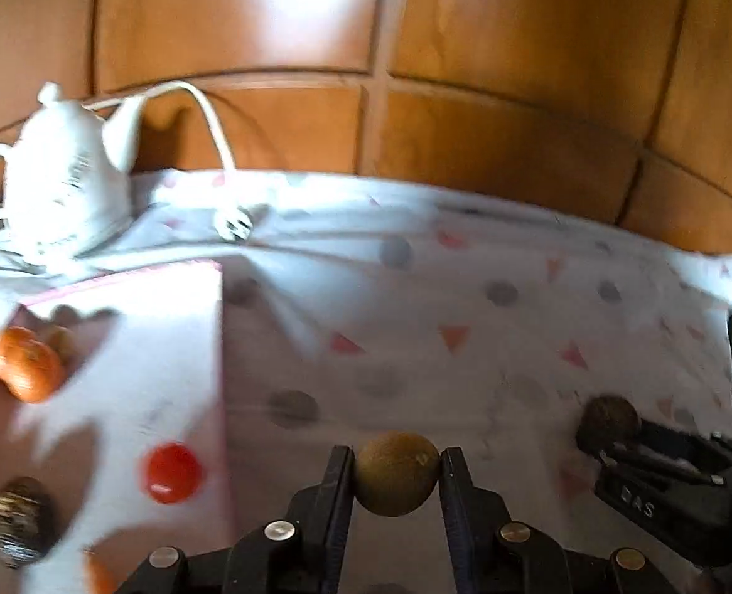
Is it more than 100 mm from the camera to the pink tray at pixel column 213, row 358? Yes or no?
Yes.
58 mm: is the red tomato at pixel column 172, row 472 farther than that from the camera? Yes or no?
Yes.
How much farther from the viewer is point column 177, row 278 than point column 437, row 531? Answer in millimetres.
About 105 mm.
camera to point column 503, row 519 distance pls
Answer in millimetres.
About 74 mm.
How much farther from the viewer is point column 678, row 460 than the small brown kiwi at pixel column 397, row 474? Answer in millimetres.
About 67 mm.
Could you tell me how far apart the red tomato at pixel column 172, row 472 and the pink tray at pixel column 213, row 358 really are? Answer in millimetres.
About 92 mm.
